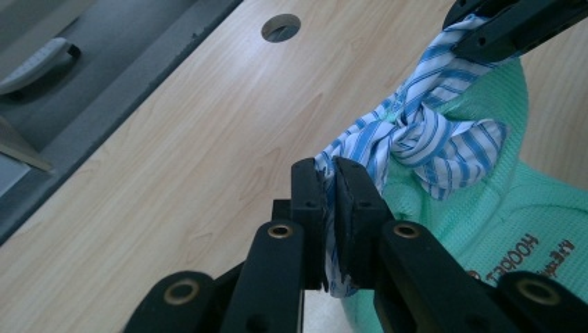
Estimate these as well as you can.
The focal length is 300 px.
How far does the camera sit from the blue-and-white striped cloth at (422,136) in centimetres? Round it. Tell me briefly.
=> About 10 centimetres from the camera.
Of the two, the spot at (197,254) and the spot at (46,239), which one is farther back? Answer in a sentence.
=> The spot at (46,239) lies farther out.
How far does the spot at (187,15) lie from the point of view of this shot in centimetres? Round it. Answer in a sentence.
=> I'd estimate 129 centimetres.
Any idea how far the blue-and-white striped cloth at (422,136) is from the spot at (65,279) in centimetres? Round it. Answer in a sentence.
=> The distance is about 32 centimetres.
